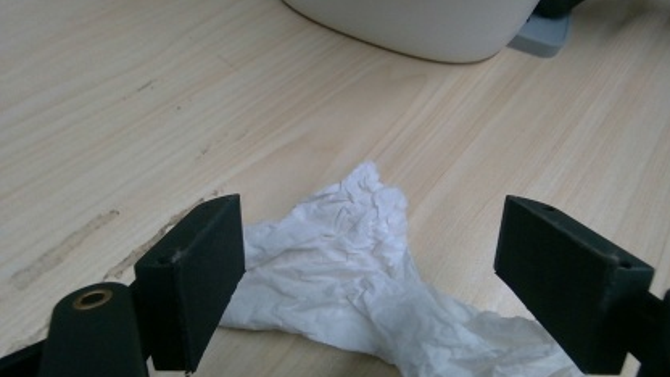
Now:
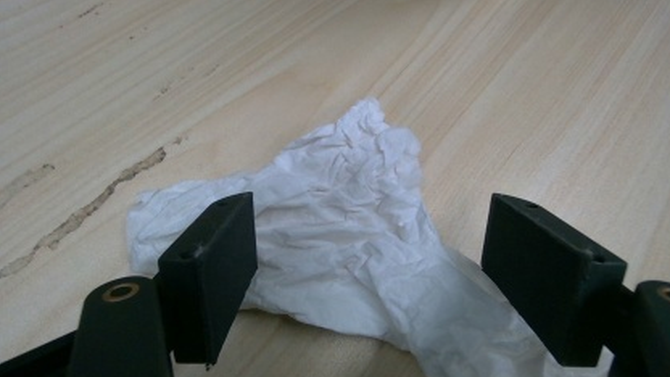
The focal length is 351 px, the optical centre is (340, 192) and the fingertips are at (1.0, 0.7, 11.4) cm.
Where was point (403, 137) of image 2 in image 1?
[393, 195]
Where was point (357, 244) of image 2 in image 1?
[356, 279]
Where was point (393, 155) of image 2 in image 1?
[385, 209]
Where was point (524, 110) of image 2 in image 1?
[493, 171]
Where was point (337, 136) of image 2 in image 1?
[341, 193]
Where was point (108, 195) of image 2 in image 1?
[160, 236]
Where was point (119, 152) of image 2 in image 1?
[169, 201]
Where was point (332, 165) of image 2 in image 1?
[337, 216]
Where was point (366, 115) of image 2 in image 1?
[365, 176]
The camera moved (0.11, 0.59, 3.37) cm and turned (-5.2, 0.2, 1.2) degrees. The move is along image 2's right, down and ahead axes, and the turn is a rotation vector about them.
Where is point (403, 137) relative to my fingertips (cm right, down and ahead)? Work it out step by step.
In image 1: (393, 195)
Lens distortion: small
Without the rotation = (393, 195) rotated by (5.2, -0.2, -1.2) degrees = (392, 162)
Shift in y = 162 - 137 = 25 px
Pixels from centre = 162 - 192 = -30 px
Depth = (focal length * move down - pixels from centre * move ahead) / shift = (351 * 0.59 - (-30) * 3.37) / 25 = (207.09 - (-101.1)) / 25 = 308.19 / 25 = 12.3 cm
Right of the camera = (x - centre x) * depth / focal length = (403 - 340) * 12.3 / 351 = 2.2 cm
Down from the camera = (y - centre y) * depth / focal length = (137 - 192) * 12.3 / 351 = -1.9 cm
From the fingertips = (right, down, depth) - fingertips = (2.2, -1.9, 12.3) - (1.0, 0.7, 11.4) = (1.2, -2.6, 0.9) cm
Between the fingers? no
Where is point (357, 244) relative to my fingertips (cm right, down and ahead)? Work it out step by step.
In image 1: (356, 279)
Lens distortion: small
Without the rotation = (356, 279) rotated by (5.2, -0.2, -1.2) degrees = (356, 246)
Shift in y = 246 - 244 = 2 px, too small to triangulate
Depth by eye: about 11.3 cm
Right of the camera = (x - centre x) * depth / focal length = (357 - 340) * 11.3 / 351 = 0.5 cm
Down from the camera = (y - centre y) * depth / focal length = (244 - 192) * 11.3 / 351 = 1.7 cm
From the fingertips = (right, down, depth) - fingertips = (0.5, 1.7, 11.3) - (1.0, 0.7, 11.4) = (-0.5, 1.0, -0.1) cm
Between the fingers? yes
